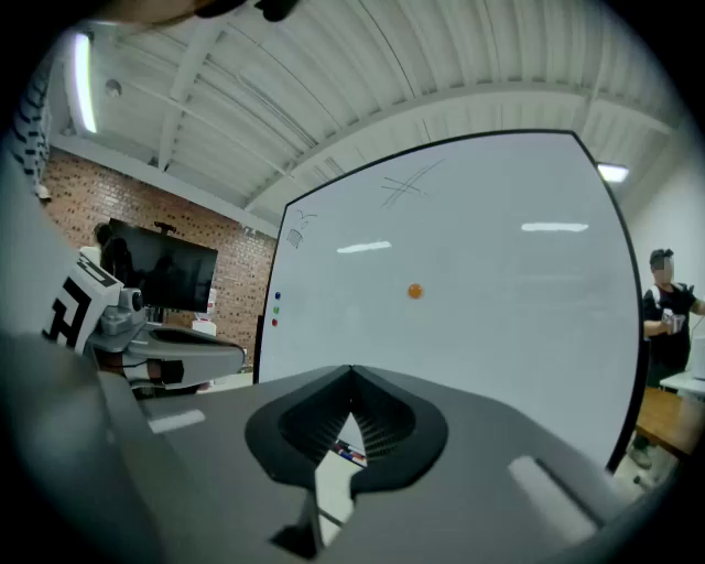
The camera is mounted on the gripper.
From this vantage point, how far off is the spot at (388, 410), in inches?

2.6 in

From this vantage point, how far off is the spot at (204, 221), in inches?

79.0 in

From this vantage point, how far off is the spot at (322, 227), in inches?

22.9 in

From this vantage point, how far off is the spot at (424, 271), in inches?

13.8 in

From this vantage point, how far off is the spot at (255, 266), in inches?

108.3 in

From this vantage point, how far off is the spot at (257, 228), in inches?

110.7 in

